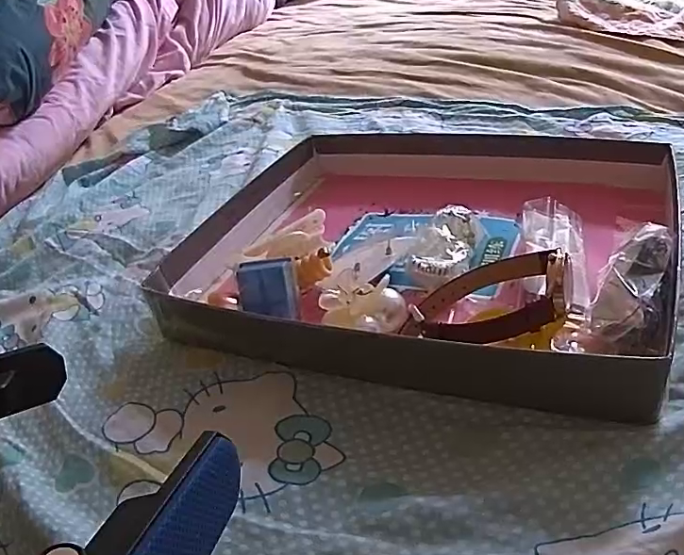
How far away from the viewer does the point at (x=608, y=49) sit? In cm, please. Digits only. 66.7
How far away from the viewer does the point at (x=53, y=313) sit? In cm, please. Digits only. 41.7
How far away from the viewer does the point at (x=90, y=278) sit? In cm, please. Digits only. 47.6
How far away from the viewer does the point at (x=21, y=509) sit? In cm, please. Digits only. 25.5
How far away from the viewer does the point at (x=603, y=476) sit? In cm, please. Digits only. 21.2
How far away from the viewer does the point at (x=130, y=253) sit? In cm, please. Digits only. 49.6
